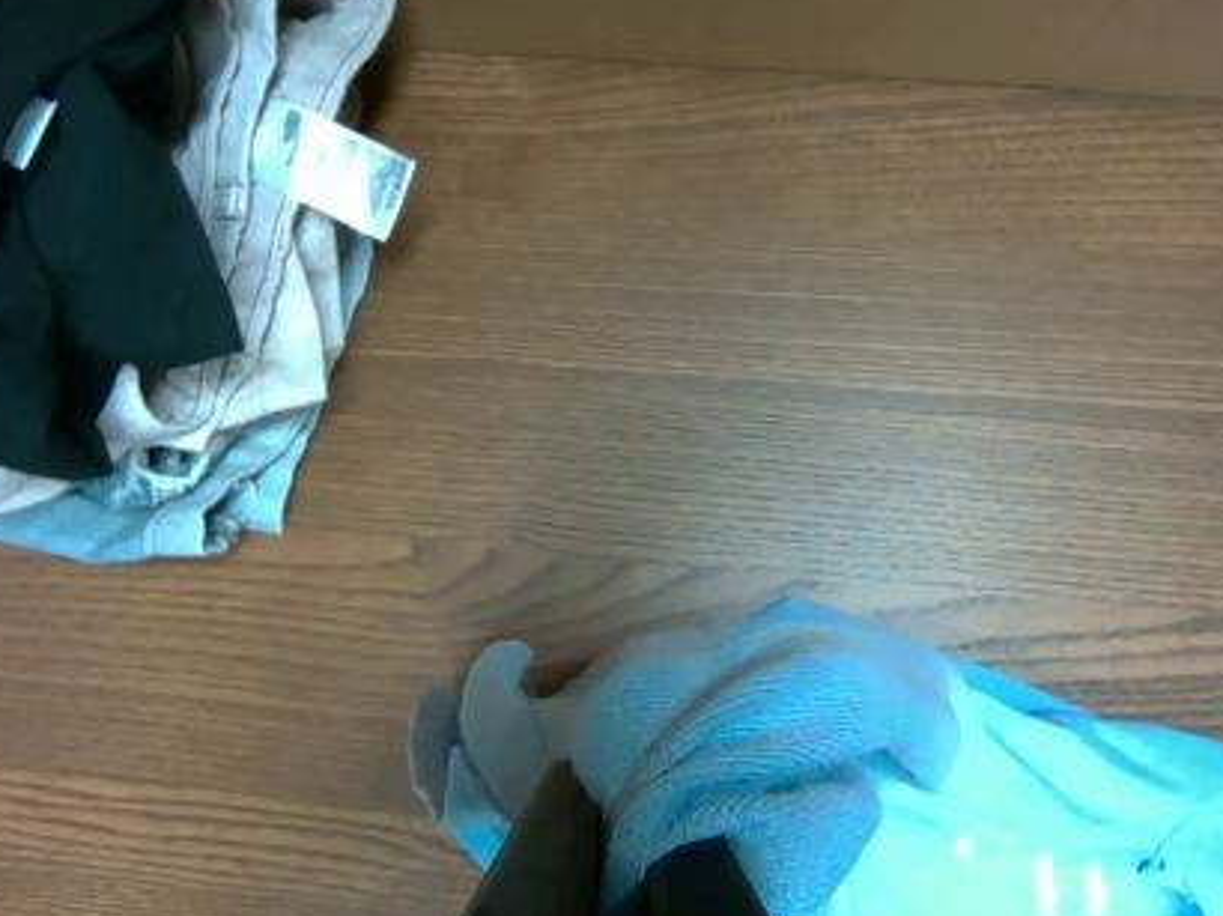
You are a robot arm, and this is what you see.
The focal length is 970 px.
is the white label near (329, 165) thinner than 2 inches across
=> yes
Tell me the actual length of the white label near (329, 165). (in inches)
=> 2.6 inches
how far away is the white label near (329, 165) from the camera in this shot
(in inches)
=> 16.0 inches
